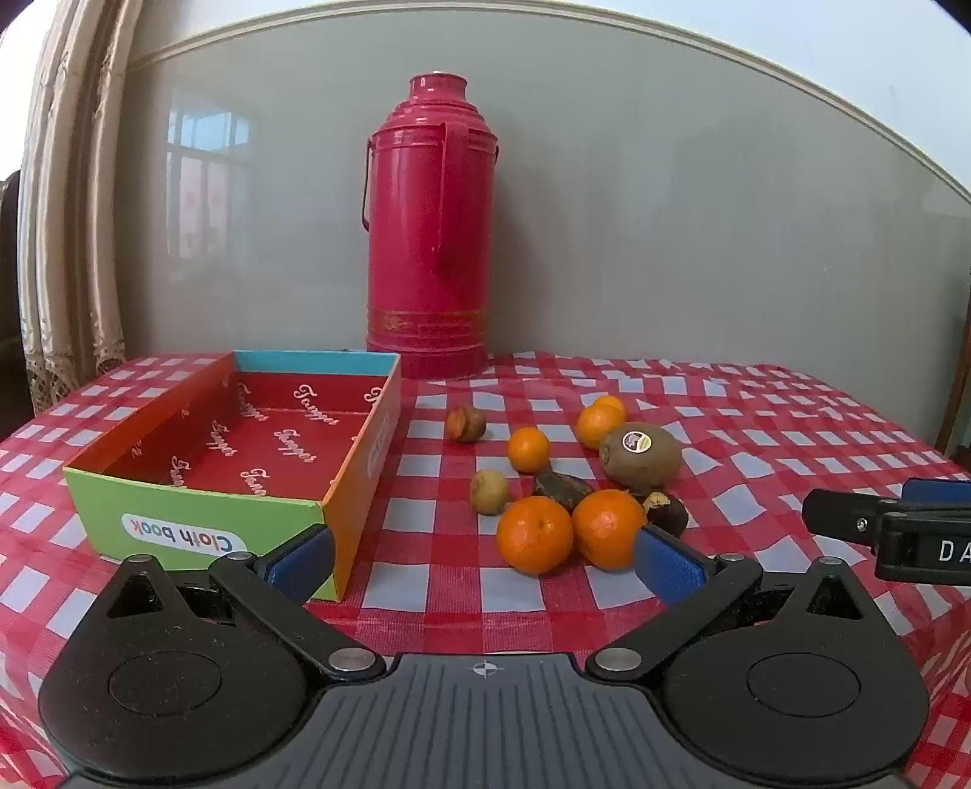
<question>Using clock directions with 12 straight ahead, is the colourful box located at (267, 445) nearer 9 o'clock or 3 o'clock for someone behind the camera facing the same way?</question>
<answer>9 o'clock</answer>
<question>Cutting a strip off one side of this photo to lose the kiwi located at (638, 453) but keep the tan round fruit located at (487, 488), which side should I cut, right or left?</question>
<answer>right</answer>
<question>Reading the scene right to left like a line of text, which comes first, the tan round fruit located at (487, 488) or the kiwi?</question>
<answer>the kiwi</answer>
